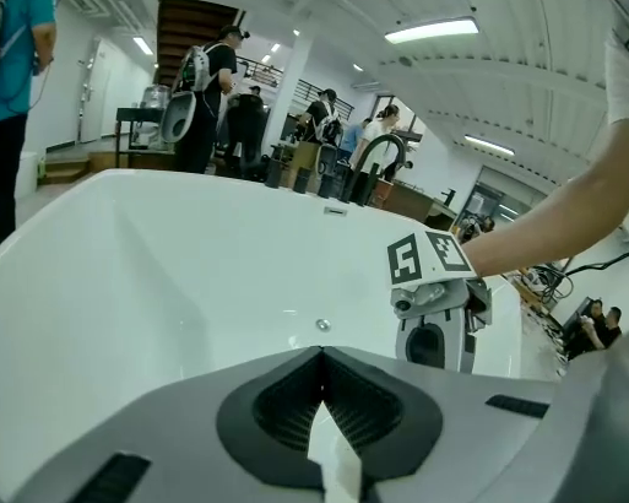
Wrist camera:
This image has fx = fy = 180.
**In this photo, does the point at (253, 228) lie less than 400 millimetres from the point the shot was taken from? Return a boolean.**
False

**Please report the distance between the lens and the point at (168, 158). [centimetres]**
184.7 centimetres.

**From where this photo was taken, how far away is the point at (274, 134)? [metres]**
2.547 metres.

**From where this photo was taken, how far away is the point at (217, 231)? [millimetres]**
507 millimetres.

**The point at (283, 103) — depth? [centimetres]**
233.4 centimetres.

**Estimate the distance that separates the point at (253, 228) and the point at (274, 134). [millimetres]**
2659 millimetres.

